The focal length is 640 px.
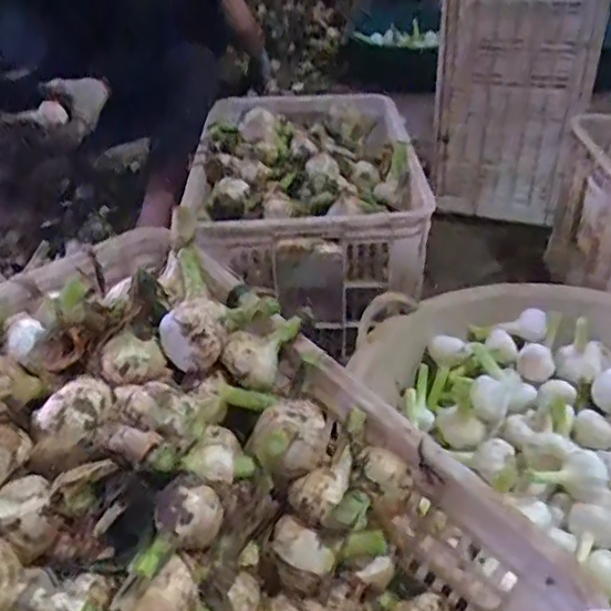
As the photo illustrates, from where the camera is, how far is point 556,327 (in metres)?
0.857

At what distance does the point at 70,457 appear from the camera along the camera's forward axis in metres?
0.427

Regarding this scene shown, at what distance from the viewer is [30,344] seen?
50.6 cm

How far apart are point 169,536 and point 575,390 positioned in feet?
1.856

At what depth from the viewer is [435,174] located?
4.210ft

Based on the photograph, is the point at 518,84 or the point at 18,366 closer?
the point at 18,366

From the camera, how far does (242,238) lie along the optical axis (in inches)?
33.35

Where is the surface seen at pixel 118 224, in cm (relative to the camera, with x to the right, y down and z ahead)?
(-38.2, -16.7, 131.1)

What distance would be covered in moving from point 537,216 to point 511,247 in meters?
0.118

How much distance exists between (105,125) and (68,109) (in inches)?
7.09

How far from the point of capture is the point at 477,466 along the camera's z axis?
70.9 centimetres

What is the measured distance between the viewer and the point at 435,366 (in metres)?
0.866

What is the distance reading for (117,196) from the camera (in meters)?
1.281

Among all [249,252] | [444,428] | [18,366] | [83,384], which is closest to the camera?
[83,384]

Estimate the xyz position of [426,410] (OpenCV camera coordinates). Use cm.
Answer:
(15.7, 13.6, 83.1)

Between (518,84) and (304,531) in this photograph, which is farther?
(518,84)

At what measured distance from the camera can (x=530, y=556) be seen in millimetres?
456

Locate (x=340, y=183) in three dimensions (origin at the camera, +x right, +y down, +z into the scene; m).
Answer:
(0.052, -0.182, 0.954)

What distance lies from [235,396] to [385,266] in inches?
17.12

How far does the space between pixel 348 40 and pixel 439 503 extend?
1733 mm

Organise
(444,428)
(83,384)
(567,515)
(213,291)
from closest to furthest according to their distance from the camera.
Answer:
1. (83,384)
2. (213,291)
3. (567,515)
4. (444,428)

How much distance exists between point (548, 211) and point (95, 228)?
89.0 centimetres

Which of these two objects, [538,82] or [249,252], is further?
[538,82]
